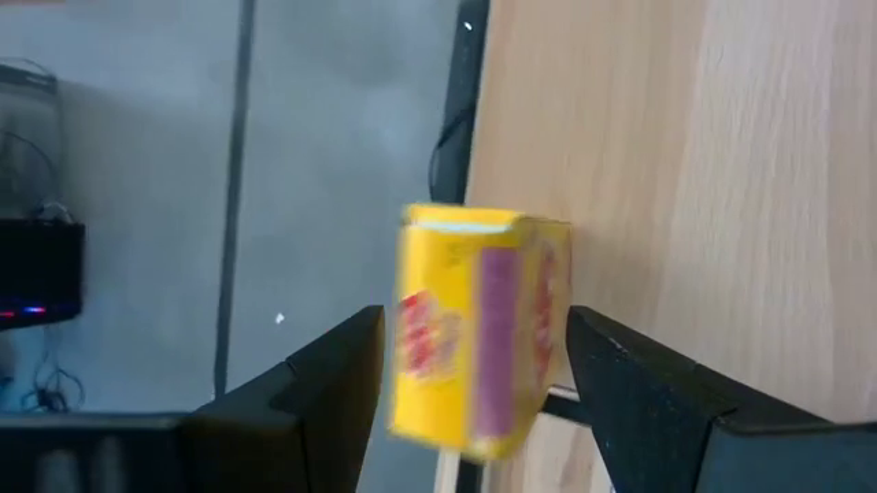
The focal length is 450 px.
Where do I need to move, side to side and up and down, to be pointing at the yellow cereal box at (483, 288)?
right by 0.1 cm; up by 0.4 cm
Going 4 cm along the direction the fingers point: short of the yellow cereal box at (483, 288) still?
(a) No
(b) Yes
(a)
